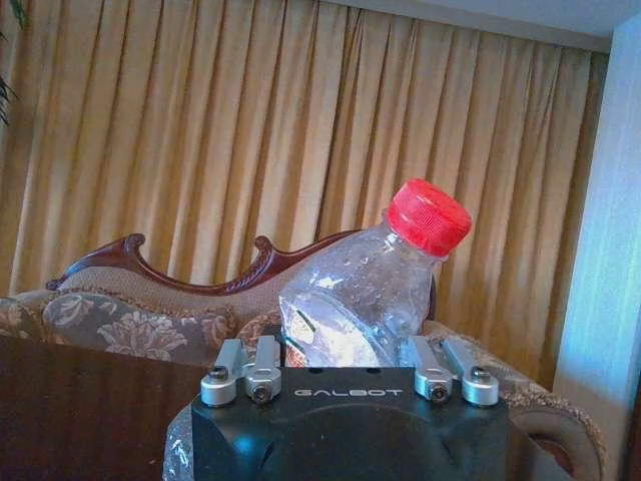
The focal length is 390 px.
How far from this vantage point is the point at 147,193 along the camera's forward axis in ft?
7.391

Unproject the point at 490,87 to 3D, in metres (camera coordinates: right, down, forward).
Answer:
(1.047, -0.929, 2.341)

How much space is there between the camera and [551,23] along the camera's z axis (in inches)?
79.55

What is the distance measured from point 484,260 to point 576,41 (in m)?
1.357

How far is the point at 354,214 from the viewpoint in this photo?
2.334 metres

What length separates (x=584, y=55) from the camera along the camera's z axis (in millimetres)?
2353

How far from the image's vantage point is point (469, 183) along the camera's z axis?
2.351 m

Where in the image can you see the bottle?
[361,301]

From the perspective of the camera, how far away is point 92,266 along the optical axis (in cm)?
170.9

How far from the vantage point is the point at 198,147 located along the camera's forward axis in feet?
7.401

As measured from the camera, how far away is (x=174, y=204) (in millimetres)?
2270

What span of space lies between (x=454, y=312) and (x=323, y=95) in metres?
1.503

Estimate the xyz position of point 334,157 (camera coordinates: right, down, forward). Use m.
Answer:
(0.105, -0.493, 2.294)

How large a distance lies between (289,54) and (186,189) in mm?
985

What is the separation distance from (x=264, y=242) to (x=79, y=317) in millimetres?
774
